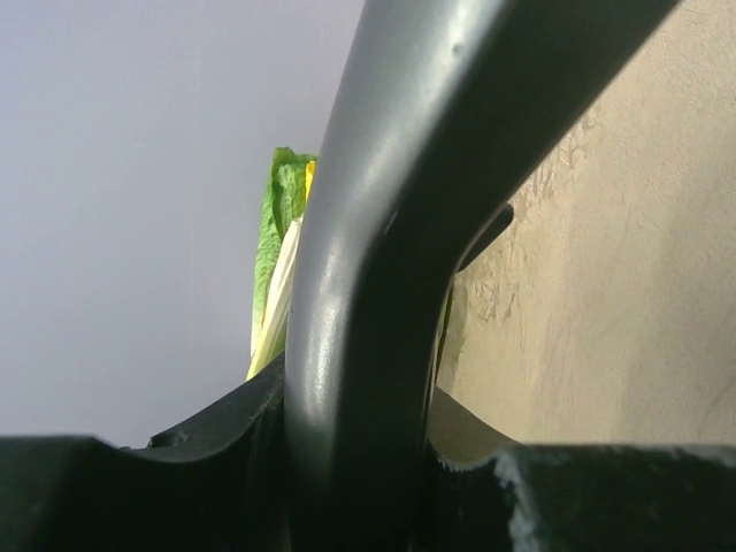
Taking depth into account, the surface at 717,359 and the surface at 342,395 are 0.168m apart.
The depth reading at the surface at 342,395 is 0.071m.
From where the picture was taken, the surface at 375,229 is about 0.063m away.
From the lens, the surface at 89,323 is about 0.564m away.
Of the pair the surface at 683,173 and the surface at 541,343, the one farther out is the surface at 541,343.
